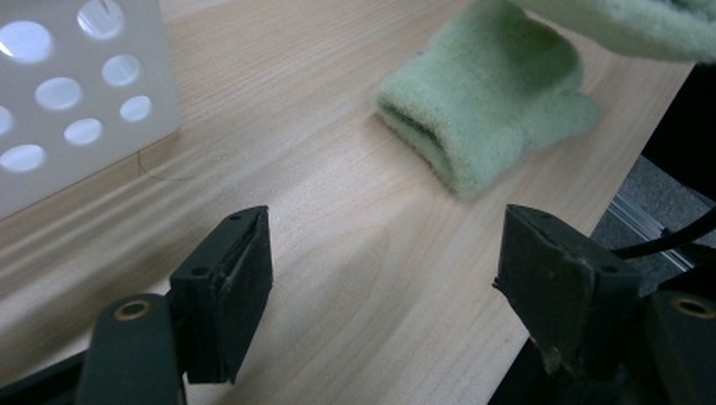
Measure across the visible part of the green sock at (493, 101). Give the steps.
Actual span: about 6.6 cm
Edges: (435, 36), (536, 148)
Span in pixels = sqrt((536 - 435)^2 + (148 - 36)^2) = 151 px
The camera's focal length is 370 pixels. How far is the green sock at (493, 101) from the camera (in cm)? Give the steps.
Depth = focal length * actual span / span in pixels = 370 * 6.6 / 151 = 16.2 cm
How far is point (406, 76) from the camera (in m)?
0.148
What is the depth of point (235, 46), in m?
0.159
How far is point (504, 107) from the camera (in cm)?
15.4
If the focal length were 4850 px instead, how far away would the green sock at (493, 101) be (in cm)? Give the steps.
Depth = focal length * actual span / span in pixels = 4850 * 6.6 / 151 = 212.0 cm
